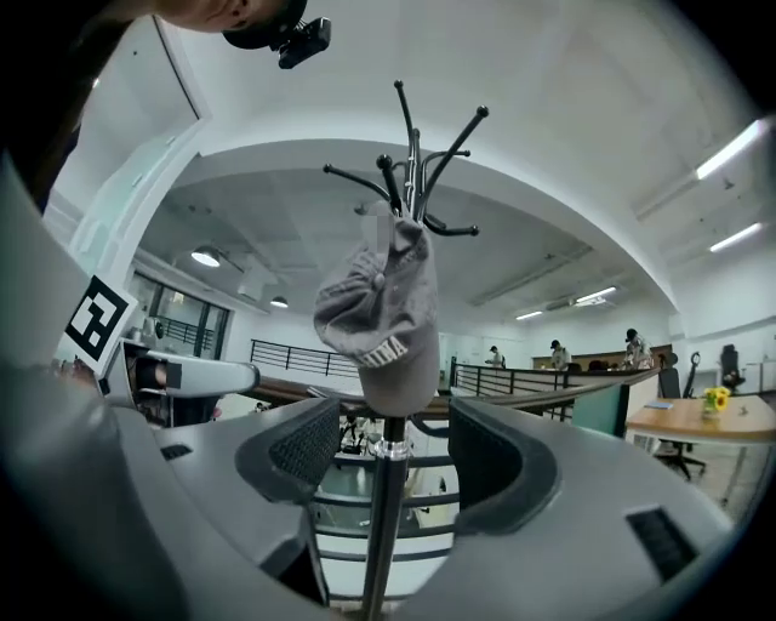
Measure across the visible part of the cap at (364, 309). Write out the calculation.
True span ≈ 12.2 cm
Opposite edges: (314, 311), (435, 307)
Apparent span = √((435 - 314)² + (311 - 307)²) = 121 px
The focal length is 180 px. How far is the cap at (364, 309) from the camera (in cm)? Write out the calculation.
Depth = focal length · true span / apparent span = 180 · 12.2 / 121 = 18.1 cm
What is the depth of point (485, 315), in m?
5.504
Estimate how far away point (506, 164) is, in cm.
82.5
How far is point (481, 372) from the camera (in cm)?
445.9
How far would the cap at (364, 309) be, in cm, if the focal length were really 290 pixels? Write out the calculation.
Depth = focal length · true span / apparent span = 290 · 12.2 / 121 = 29.2 cm
